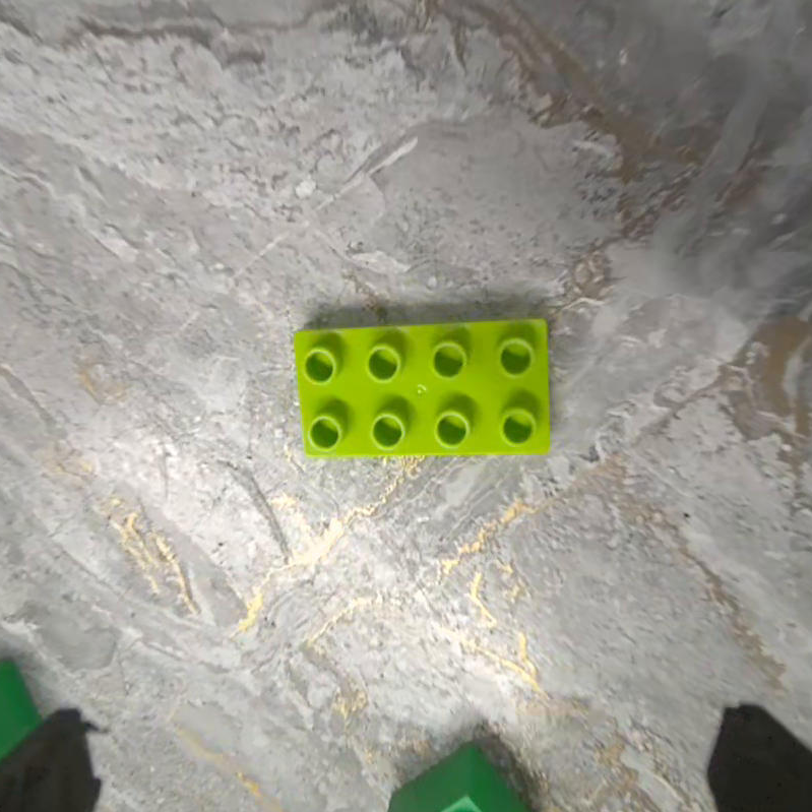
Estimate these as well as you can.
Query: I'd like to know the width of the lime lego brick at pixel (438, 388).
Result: 3.1 centimetres or so.
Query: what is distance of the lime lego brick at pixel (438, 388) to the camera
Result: It's about 17.1 centimetres away.
